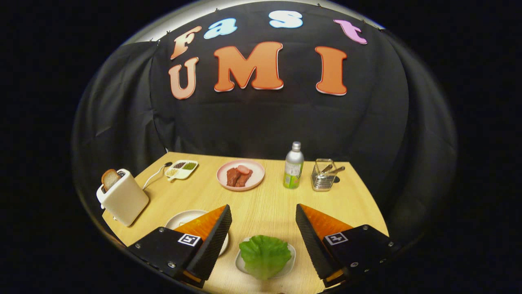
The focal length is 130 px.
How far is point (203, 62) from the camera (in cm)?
52.6
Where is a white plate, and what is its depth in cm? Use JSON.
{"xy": [185, 215], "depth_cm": 31.7}
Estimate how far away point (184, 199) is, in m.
0.41
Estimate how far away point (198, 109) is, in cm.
71.7
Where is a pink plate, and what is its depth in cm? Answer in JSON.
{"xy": [258, 170], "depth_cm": 58.5}
